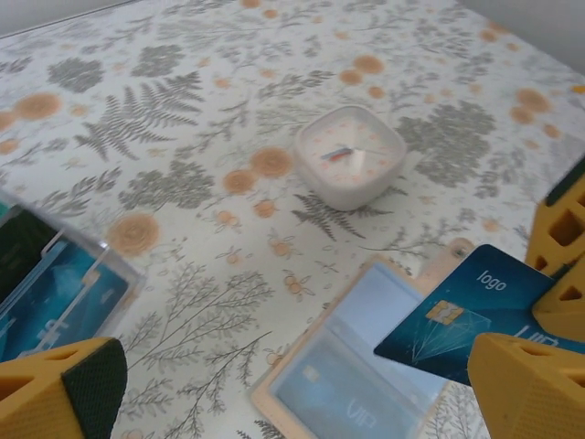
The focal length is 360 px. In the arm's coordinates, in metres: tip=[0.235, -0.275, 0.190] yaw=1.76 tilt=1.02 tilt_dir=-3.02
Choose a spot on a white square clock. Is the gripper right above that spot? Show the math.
White square clock: pixel (350, 167)
Spot straight below the gripper: (268, 414)
Offset right in the image ≈ 0.070 m
Offset up in the image ≈ 0.199 m
Image right, in the arm's axes = (cos(yaw), sin(yaw)) = (cos(1.76), sin(1.76)) = (-0.188, 0.982)
Image up, in the arm's axes = (-sin(yaw), cos(yaw)) = (-0.982, -0.188)
Move = offset right × image right + offset up × image up = 0.070 × (-0.188, 0.982) + 0.199 × (-0.982, -0.188) = (-0.209, 0.031) m
Target = tip + move = (0.235, -0.275) + (-0.209, 0.031) = (0.026, -0.244) m
Length of the move = √((-0.209)² + 0.031²) = 0.211 m
Lined up (within 0.02 m)? 0.211 ≥ 0.02, so no
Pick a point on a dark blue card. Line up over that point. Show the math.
Dark blue card: pixel (474, 316)
Spot straight below the gripper: (268, 414)
Offset right in the image ≈ 0.063 m
Offset up in the image ≈ 0.016 m
Image right, in the arm's axes = (cos(yaw), sin(yaw)) = (cos(1.76), sin(1.76)) = (-0.188, 0.982)
Image up, in the arm's axes = (-sin(yaw), cos(yaw)) = (-0.982, -0.188)
Move = offset right × image right + offset up × image up = 0.063 × (-0.188, 0.982) + 0.016 × (-0.982, -0.188) = (-0.028, 0.059) m
Target = tip + move = (0.235, -0.275) + (-0.028, 0.059) = (0.207, -0.216) m
Length of the move = √((-0.028)² + 0.059²) = 0.065 m
Lined up before moving (within 0.02 m)? 0.065 ≥ 0.02, so no
